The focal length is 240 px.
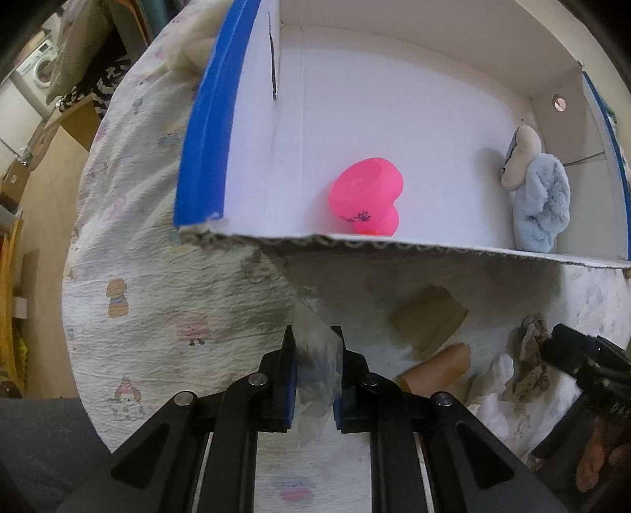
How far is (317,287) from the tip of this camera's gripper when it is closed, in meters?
0.03

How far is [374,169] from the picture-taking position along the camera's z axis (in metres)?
0.13

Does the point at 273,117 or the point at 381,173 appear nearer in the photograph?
the point at 381,173

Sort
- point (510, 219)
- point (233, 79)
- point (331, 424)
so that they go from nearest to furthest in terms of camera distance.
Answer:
point (233, 79) < point (331, 424) < point (510, 219)

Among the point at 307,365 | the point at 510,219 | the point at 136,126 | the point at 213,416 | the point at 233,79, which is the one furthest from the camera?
the point at 510,219

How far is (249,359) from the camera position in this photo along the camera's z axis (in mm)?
128

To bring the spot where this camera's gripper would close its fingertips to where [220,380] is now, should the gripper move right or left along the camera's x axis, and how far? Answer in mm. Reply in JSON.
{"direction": "left", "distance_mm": 54}

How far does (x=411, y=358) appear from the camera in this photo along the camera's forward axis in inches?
5.37

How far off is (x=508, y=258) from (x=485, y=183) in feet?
0.22

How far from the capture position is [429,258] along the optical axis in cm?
15.2

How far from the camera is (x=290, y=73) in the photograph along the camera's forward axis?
0.15 metres

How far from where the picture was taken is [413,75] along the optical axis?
0.15 metres

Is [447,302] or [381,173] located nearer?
[381,173]

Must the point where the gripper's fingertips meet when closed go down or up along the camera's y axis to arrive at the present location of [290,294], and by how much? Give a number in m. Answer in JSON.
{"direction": "up", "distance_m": 0.020}

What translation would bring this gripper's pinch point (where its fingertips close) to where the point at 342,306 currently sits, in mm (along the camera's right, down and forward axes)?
(18, -13, 9)

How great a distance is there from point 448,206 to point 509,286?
0.291 ft

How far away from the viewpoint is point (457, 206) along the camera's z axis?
0.518ft

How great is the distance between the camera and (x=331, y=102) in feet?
0.49

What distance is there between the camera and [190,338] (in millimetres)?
127

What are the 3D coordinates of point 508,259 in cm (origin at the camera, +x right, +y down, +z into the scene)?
(16.9, -0.8, 16.0)

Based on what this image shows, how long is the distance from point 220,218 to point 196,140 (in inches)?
0.62

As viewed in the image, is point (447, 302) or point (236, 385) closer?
point (236, 385)

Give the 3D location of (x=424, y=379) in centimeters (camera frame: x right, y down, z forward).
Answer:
(7.0, 7.0, 12.9)

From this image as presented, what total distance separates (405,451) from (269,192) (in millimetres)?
149

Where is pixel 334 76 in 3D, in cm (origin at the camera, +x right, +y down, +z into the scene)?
(1.7, -15.2, 14.8)

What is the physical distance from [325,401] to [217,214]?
0.279 feet
